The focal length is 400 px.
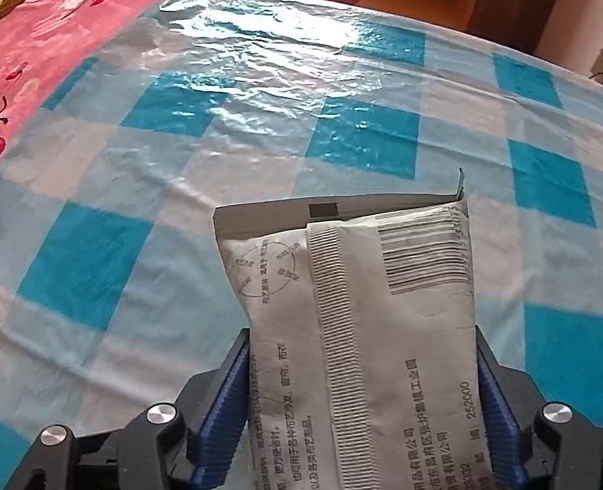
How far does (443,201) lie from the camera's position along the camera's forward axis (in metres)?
0.119

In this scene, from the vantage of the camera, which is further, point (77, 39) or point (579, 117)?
point (77, 39)

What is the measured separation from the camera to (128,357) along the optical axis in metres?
0.141

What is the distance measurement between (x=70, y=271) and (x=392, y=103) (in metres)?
0.200

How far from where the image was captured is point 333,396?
0.324 ft

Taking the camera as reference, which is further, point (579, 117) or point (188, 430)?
point (579, 117)

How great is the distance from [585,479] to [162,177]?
200mm

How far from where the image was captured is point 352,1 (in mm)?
1306

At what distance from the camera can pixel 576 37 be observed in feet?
3.025

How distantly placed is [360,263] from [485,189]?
0.118 meters

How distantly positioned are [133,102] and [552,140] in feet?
0.891

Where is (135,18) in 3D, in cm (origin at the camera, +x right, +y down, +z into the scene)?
(-14.7, -18.6, 27.3)

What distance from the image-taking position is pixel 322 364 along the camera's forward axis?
0.337 feet

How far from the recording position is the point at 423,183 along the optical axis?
19.1cm

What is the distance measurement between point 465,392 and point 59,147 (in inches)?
9.27

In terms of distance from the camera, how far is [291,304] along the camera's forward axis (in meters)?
0.112

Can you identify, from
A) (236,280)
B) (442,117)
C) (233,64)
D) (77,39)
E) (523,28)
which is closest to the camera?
(236,280)

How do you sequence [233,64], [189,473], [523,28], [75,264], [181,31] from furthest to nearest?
[523,28] → [181,31] → [233,64] → [75,264] → [189,473]

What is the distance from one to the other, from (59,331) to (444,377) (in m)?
0.150

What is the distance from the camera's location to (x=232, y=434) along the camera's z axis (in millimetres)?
90

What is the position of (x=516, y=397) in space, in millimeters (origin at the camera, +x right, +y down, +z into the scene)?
(49, 37, 78)

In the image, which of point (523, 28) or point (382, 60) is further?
point (523, 28)

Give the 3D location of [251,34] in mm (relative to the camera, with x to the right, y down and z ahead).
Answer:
(-42, -155, 264)
